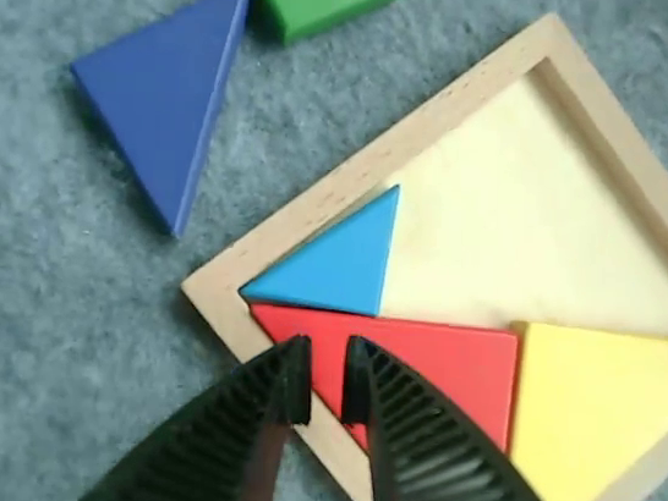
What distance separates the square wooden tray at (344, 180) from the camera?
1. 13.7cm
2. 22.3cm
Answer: 1
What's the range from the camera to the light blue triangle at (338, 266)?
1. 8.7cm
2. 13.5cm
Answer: 2
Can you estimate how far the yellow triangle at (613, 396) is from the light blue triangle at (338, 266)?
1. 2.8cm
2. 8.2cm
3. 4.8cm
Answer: 2
